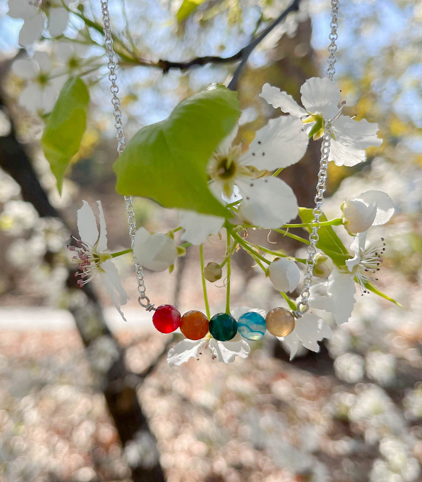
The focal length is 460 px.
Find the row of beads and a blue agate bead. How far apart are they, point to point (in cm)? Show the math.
Row of beads: at (224, 324), depth ≈ 9.3 cm
Blue agate bead: at (251, 326), depth ≈ 9.4 cm
Gap in the image plane ≈ 0.6 cm
Depth gap = 9.4 − 9.3 = 0.1 cm
Total distance = √(gap in the image plane² + depth gap²) = √(0.6² + 0.1²) = 0.6 cm
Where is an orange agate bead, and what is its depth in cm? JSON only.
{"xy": [194, 325], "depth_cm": 9.6}
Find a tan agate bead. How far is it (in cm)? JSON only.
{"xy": [280, 322], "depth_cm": 9.1}
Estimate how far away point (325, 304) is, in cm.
9.1
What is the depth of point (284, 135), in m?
0.074
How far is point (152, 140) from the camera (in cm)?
6.9
